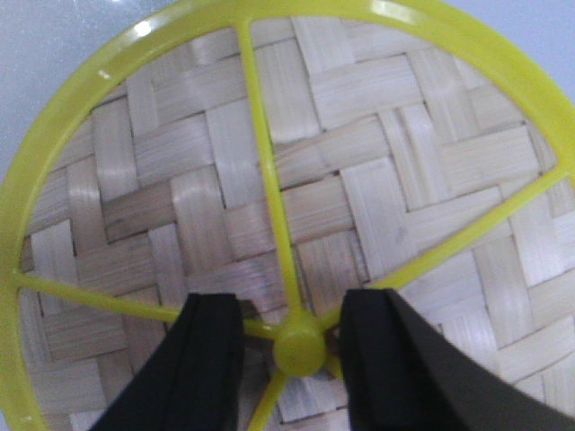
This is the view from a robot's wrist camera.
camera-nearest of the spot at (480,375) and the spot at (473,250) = The spot at (480,375)
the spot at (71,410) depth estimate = 5.7 inches
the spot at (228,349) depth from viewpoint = 3.6 inches
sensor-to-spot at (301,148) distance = 5.2 inches
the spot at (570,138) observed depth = 5.6 inches
